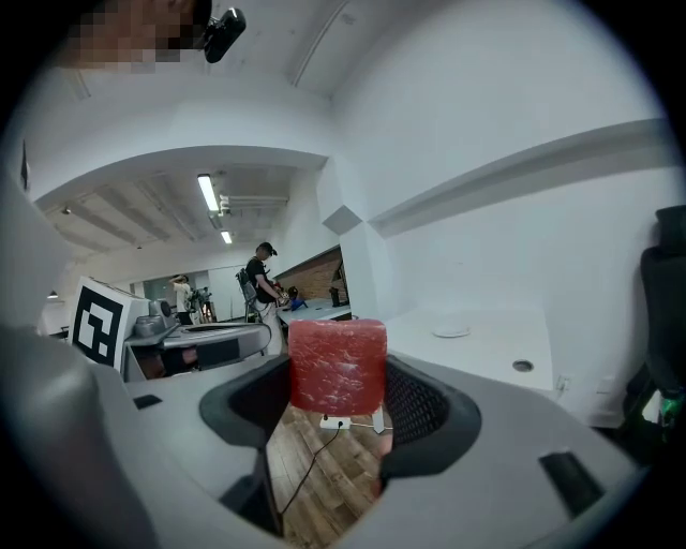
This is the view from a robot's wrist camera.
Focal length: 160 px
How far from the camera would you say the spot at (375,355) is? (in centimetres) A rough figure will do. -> I'd estimate 8cm.
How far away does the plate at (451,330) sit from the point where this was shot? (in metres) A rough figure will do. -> Its depth is about 0.61m.
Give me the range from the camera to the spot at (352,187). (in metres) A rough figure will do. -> Its depth is about 1.23m.
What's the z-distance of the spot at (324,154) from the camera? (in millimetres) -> The depth is 1217mm.
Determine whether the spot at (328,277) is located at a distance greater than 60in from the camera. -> Yes.
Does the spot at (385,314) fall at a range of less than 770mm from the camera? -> No.
